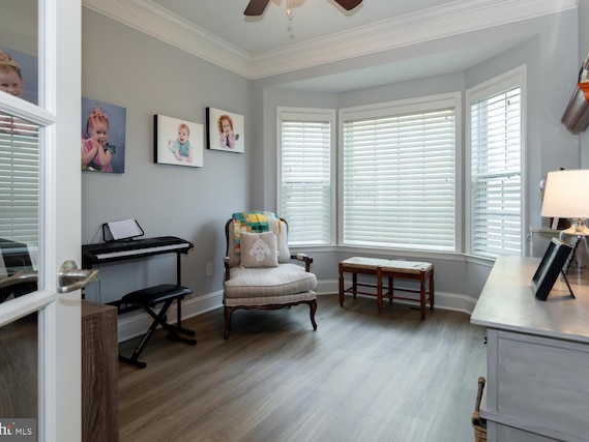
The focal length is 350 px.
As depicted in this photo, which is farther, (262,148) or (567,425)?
(262,148)

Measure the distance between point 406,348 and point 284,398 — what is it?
1.20 m

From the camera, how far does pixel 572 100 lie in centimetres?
225

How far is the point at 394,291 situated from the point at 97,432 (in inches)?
132

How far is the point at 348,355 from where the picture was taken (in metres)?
2.72

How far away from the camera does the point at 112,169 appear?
2.88 metres

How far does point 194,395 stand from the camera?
216 centimetres

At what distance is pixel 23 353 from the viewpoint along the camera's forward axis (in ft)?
2.32

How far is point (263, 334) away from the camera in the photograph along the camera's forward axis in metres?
3.13

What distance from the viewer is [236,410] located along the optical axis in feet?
6.60

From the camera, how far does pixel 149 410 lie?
2.01m

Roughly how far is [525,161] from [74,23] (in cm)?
338

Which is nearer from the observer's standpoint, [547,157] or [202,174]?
[547,157]

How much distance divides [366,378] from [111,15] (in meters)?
3.39

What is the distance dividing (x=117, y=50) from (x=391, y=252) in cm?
340

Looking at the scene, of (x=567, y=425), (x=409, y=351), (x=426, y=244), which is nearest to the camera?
(x=567, y=425)

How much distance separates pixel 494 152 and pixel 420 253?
4.22 ft

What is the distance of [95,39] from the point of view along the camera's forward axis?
2.76 meters

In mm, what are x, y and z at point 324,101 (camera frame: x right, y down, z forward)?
(382, -1508, 4479)

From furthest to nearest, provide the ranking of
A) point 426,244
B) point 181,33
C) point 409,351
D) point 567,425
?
point 426,244, point 181,33, point 409,351, point 567,425

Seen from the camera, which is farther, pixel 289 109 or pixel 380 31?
pixel 289 109

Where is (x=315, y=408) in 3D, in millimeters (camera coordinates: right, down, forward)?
(120, 1078, 2035)

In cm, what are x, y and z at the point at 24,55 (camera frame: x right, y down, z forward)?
(-53, -32, 70)
